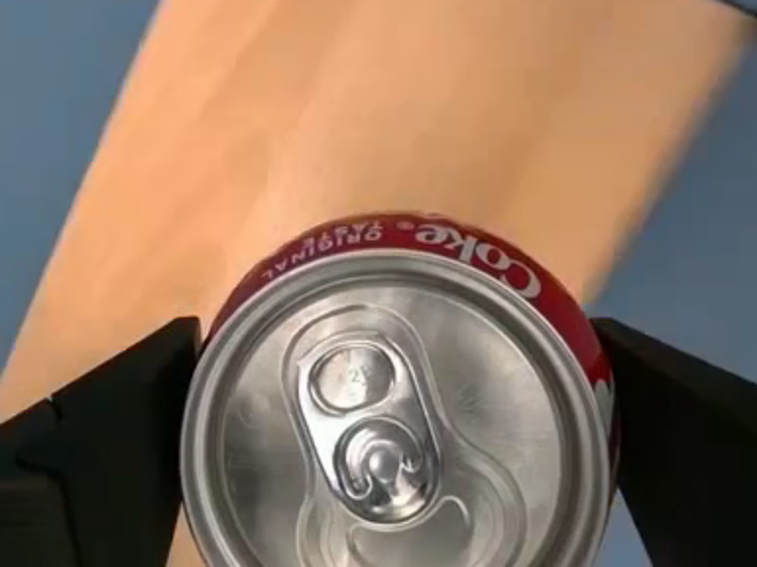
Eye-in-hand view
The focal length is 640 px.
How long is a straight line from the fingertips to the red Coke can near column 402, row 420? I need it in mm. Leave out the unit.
21

